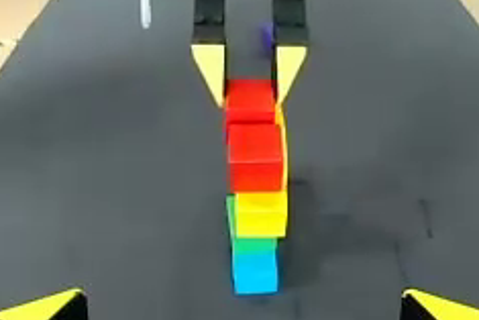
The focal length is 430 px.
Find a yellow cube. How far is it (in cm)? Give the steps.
Location: (257, 210)
Opposite edges: (235, 214), (286, 214)
Size in pixels = 286 - 235 = 51 px
Actual size ≈ 3.0 cm
Depth = focal length × actual size / size in pixels = 430 × 3.0 / 51 = 25.3 cm
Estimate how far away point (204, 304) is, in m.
0.294
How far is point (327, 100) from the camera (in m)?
0.449
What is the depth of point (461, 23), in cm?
57.2
